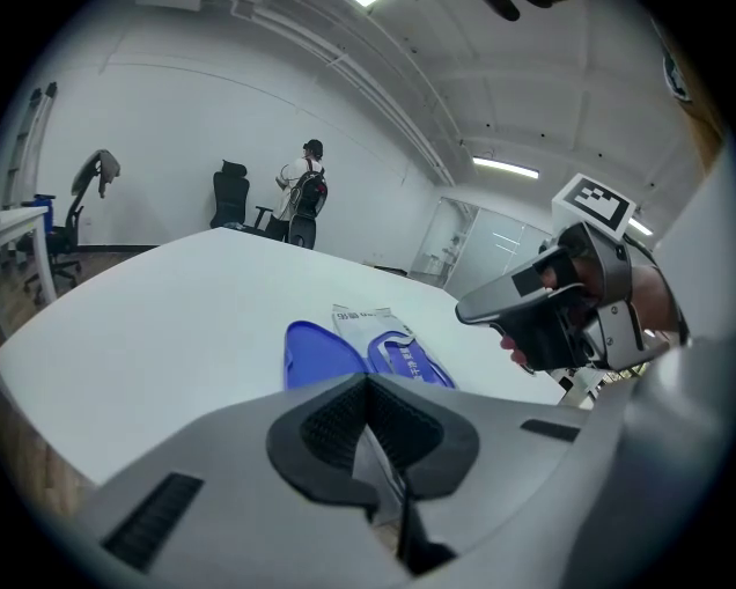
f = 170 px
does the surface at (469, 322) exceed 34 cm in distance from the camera No
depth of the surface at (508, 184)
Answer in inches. 113.1 in
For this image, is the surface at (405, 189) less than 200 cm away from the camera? No
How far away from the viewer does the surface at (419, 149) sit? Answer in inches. 103.5 in
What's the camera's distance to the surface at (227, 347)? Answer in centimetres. 13.1 cm
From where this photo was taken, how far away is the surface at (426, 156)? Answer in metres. 2.778 m
